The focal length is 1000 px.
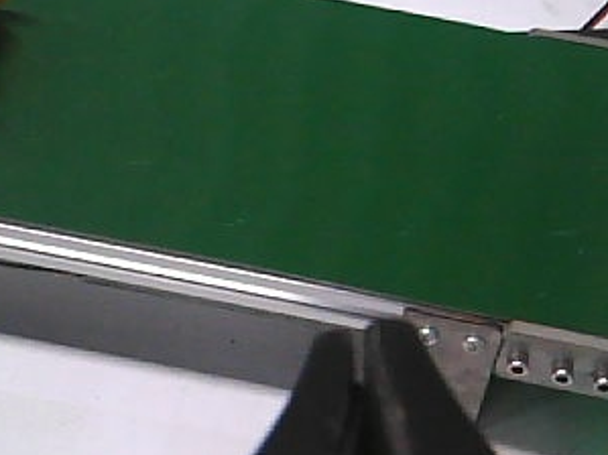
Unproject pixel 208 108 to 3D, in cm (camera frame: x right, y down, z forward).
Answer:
(-3.6, -4.5, 37.7)

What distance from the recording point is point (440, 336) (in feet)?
1.087

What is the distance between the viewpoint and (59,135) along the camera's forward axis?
364 mm

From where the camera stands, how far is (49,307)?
1.294ft

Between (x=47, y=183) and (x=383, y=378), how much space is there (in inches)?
10.66

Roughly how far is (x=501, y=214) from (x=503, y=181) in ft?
0.051

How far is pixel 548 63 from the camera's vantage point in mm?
406

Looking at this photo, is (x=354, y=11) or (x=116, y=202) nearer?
(x=116, y=202)

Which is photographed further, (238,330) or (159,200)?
(238,330)

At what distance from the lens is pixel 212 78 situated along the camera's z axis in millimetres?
387

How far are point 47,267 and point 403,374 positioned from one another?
0.870 ft

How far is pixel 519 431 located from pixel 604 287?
0.073m

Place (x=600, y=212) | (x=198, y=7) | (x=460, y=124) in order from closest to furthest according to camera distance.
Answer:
1. (x=600, y=212)
2. (x=460, y=124)
3. (x=198, y=7)

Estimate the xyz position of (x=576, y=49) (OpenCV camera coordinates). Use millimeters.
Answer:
(115, -75, 412)

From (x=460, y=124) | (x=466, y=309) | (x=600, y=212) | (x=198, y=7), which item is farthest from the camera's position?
(x=198, y=7)

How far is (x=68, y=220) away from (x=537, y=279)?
0.159 meters

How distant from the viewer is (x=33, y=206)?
344 millimetres

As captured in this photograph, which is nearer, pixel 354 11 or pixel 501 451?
pixel 501 451

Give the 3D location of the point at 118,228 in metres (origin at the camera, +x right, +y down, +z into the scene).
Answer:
(-0.062, 0.000, 0.340)

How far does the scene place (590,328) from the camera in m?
0.327

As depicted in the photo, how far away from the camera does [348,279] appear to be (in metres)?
0.334

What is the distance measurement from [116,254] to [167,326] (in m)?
0.062

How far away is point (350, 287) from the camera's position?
1.093 feet
